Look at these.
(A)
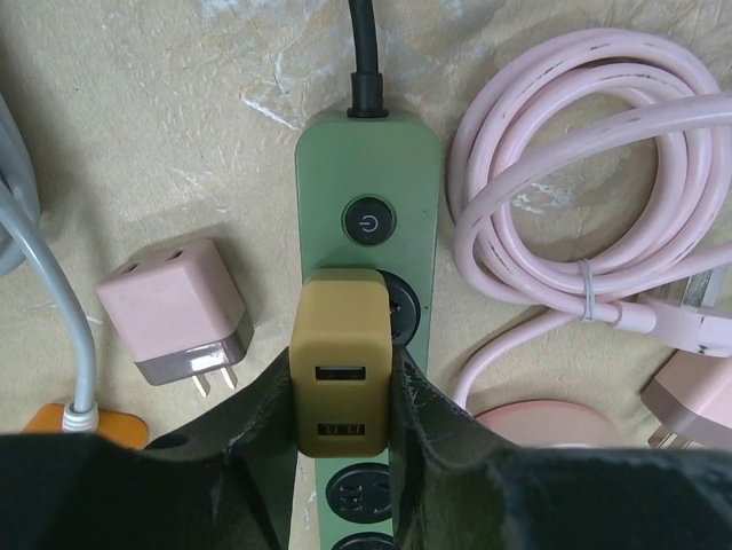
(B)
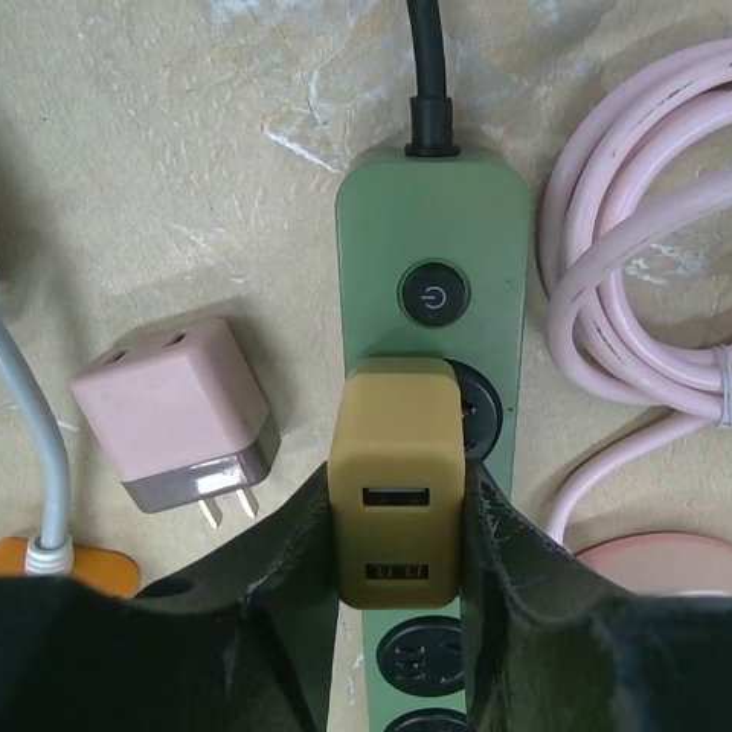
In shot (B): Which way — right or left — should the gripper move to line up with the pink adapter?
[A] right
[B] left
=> B
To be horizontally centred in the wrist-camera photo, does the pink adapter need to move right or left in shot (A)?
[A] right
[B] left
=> A
